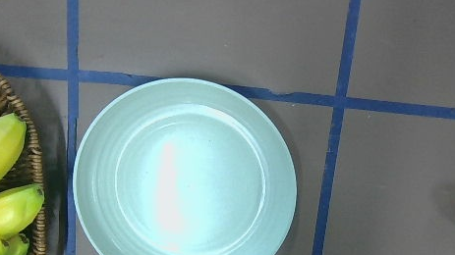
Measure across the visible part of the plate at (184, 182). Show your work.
Physical size ≈ 19.6 cm
Opposite edges: (73, 186), (296, 186)
Size in the image = 296 - 73 = 223 px
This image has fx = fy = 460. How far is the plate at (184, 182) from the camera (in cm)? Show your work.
Distance from the camera = focal length × physical size / size in the image = 460 × 19.6 / 223 = 40.4 cm
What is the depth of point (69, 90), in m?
0.411
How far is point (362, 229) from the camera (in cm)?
43.9
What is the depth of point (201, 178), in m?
0.422
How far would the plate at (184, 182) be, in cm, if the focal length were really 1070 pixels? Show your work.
Distance from the camera = focal length × physical size / size in the image = 1070 × 19.6 / 223 = 94.0 cm
